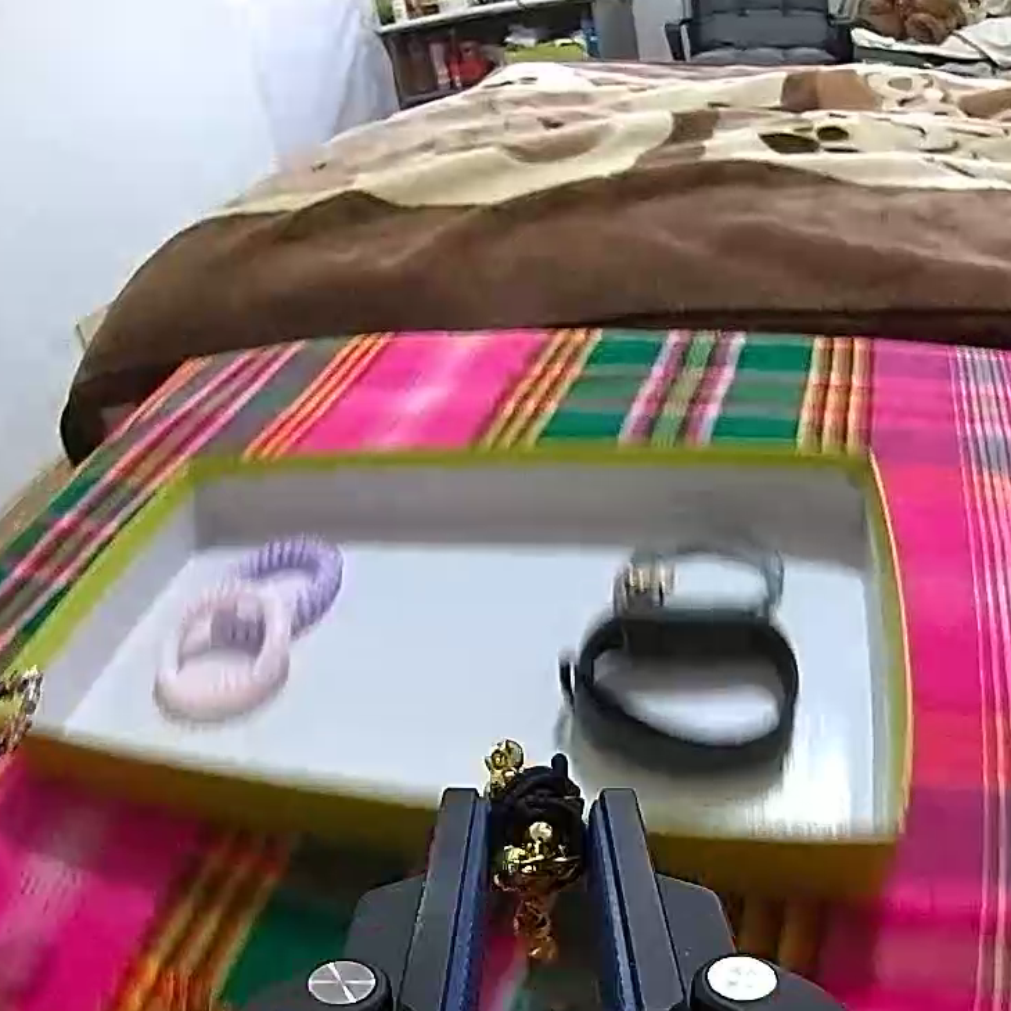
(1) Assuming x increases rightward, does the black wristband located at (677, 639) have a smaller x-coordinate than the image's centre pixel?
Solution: no
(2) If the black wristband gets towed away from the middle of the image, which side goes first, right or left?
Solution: right
